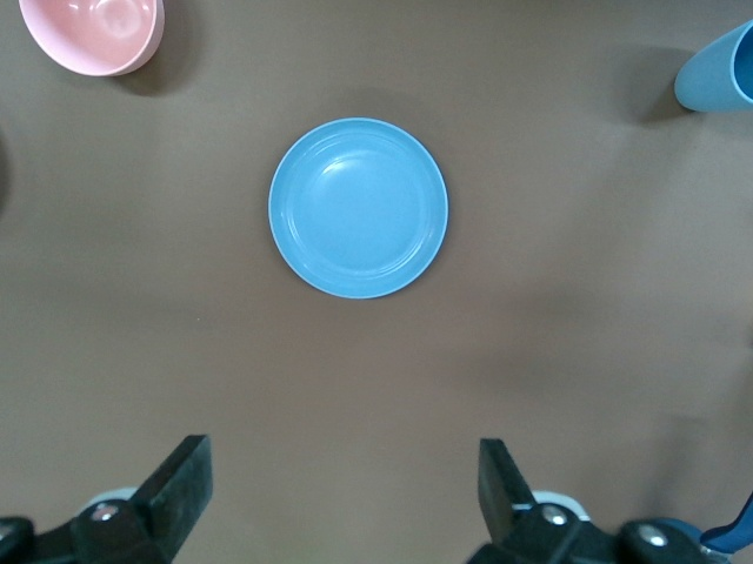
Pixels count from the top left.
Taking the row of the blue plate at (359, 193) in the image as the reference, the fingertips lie below it.
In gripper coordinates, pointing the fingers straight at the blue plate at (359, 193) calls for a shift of 8 mm left and 121 mm up.
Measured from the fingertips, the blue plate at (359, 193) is 390 mm away.
